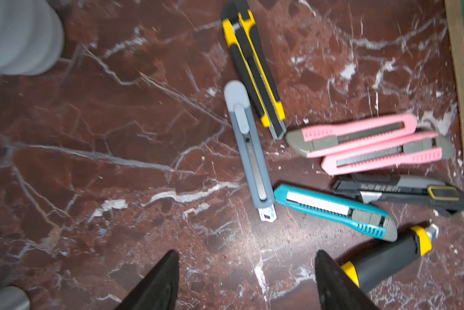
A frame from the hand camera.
**After a horizontal flip of the picture, which one should I tell a viewer is the rightmost, the teal plastic art knife at 365,217 or the black-and-yellow art knife at 241,35?**
The black-and-yellow art knife

**Pushed sideways the long way to the frame's border, which border does the teal plastic art knife at 365,217 hit, right or left?**
Left

